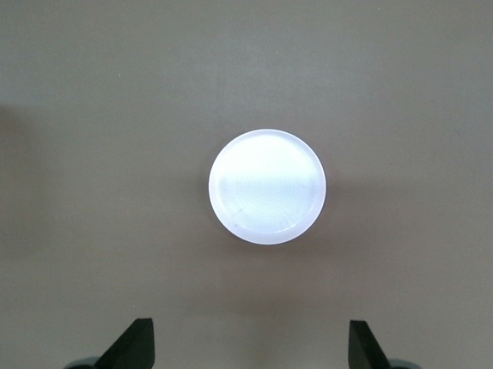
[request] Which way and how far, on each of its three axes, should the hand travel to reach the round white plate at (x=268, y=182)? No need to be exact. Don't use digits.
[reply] zero inches right, two inches up and fifteen inches forward
